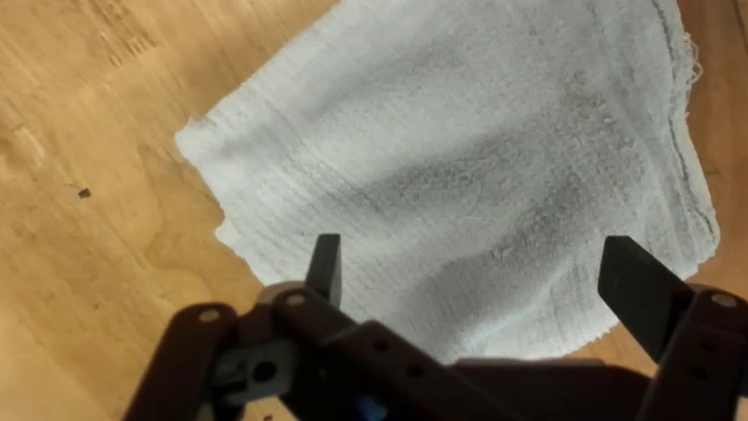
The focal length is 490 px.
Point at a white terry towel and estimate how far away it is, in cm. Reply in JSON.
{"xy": [456, 130], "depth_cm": 23.1}
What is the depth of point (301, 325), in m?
0.10
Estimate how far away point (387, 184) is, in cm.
24.0
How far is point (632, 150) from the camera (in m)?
0.23
